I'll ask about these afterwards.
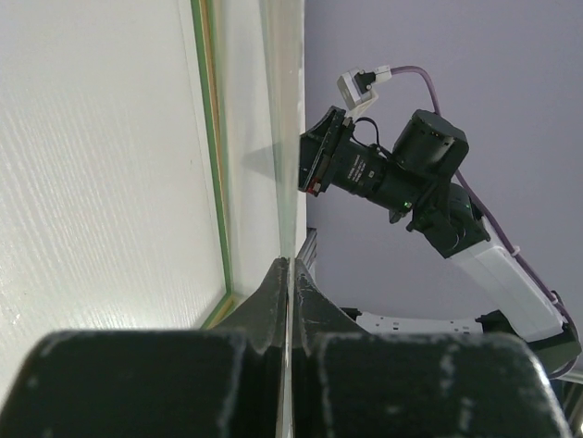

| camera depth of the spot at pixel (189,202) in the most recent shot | 32.8 centimetres |
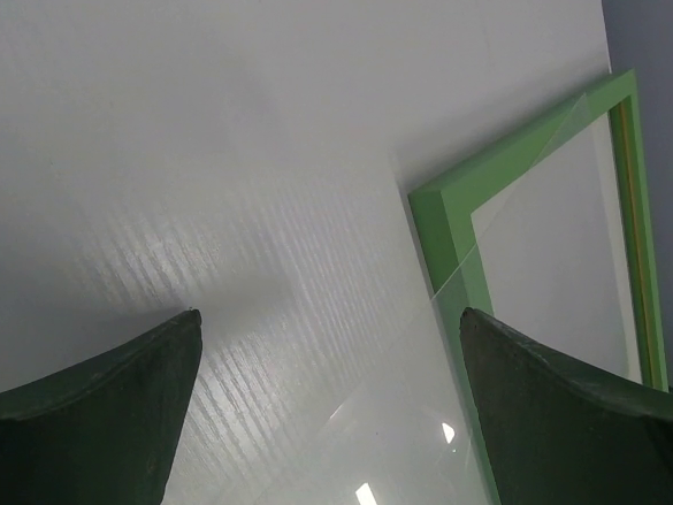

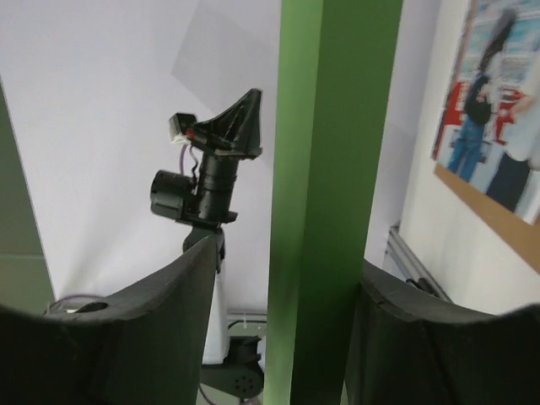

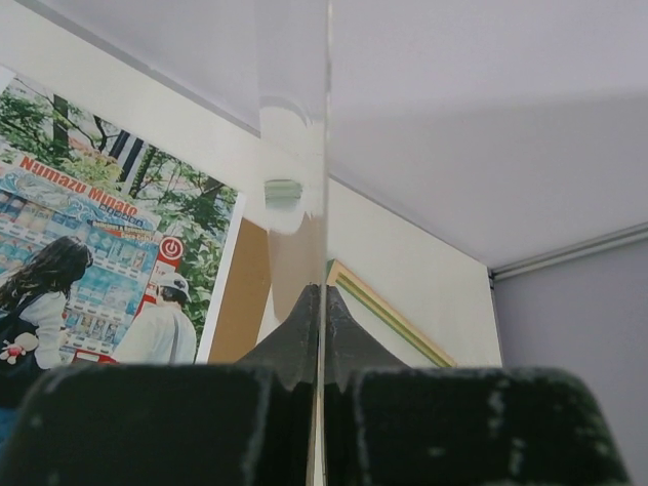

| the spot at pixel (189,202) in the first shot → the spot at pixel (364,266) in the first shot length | 65.6 centimetres |
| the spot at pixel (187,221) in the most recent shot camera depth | 49.1 centimetres |
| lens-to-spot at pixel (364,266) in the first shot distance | 90.9 centimetres |
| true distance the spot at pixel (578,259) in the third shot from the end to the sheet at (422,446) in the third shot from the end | 22.2 centimetres |
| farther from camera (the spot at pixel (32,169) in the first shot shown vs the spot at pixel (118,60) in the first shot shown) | the spot at pixel (118,60) in the first shot shown |
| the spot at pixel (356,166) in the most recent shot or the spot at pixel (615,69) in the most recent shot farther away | the spot at pixel (356,166) in the most recent shot |
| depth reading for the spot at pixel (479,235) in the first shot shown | 41.5 centimetres |
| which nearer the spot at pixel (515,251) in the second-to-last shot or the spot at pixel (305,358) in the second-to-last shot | the spot at pixel (305,358) in the second-to-last shot |
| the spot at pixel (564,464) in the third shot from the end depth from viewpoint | 8.2 centimetres |
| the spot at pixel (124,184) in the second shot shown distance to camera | 12.5 centimetres |
